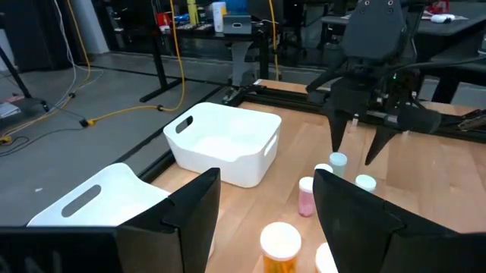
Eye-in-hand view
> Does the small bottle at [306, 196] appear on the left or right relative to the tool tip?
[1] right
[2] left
[1]
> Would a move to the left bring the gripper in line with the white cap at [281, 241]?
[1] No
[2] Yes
[1]
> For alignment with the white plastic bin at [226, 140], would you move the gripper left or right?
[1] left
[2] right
[1]
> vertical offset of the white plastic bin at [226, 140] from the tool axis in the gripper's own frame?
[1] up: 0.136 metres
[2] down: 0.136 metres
[2]
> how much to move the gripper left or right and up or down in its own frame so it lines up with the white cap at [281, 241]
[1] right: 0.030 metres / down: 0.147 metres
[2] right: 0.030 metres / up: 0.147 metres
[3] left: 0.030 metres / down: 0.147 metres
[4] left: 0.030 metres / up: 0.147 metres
[1]
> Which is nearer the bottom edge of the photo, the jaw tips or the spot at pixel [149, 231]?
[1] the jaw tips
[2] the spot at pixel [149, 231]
[2]
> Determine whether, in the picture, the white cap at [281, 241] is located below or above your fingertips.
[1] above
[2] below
[2]
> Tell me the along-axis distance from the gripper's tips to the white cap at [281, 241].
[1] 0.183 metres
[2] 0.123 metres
[2]
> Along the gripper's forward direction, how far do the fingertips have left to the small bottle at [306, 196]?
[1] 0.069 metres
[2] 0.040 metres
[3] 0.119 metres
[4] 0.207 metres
[4]
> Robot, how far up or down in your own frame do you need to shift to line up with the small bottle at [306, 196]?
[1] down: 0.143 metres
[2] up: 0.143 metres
[1]
